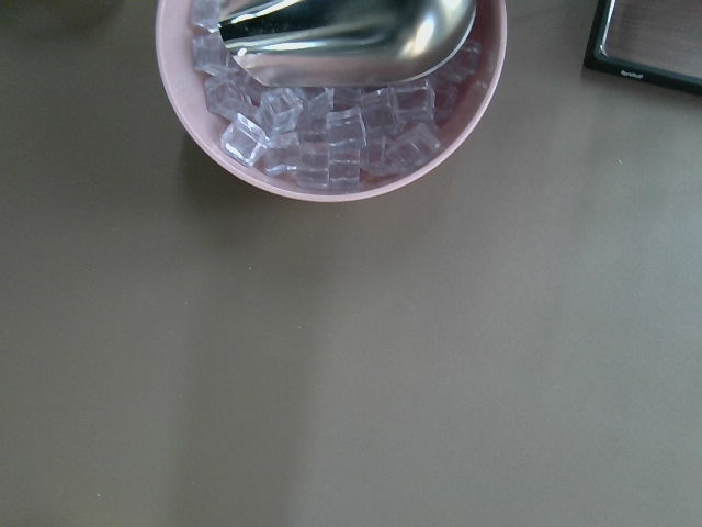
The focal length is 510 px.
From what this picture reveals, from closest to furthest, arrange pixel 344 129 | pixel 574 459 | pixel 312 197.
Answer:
pixel 312 197 → pixel 344 129 → pixel 574 459

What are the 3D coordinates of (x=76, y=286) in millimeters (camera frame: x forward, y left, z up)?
(380, 207, -18)

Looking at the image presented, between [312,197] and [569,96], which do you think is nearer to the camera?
[312,197]

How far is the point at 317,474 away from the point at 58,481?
0.193 meters

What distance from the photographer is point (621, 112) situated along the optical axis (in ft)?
1.247

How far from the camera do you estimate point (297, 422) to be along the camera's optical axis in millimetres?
374

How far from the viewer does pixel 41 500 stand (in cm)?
37.4

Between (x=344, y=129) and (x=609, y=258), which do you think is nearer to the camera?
(x=344, y=129)

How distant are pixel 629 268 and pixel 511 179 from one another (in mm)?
109

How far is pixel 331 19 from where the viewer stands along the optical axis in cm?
31.0

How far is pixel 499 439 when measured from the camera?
37.2 centimetres

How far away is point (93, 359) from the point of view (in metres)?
0.378

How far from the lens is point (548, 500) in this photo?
1.213ft

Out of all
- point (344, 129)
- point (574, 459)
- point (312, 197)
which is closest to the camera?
point (312, 197)

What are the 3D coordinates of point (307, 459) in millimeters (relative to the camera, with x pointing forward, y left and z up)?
(373, 33, -145)

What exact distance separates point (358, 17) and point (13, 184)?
0.286m

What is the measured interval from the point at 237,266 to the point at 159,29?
165mm

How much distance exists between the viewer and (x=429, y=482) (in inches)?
14.62

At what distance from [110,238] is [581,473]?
0.390 metres

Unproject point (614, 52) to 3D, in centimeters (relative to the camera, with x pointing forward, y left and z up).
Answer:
(37.7, -19.5, 15.6)

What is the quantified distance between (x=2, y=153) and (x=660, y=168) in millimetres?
497

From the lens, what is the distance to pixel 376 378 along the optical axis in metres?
0.375

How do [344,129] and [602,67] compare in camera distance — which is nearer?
[344,129]
